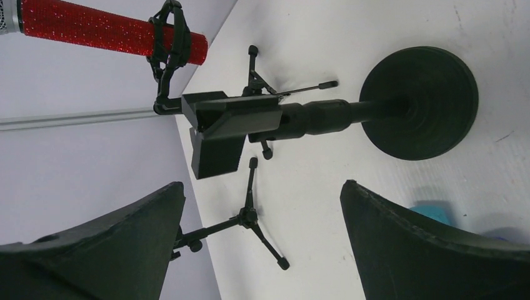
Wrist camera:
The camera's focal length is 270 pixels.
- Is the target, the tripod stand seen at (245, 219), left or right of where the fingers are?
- Left.
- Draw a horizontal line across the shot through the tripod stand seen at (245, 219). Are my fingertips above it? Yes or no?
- Yes.
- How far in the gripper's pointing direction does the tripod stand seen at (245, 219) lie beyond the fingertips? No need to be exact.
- 0.16 metres.
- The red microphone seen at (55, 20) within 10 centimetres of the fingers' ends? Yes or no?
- No.
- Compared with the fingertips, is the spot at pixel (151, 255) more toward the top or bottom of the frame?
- Bottom.
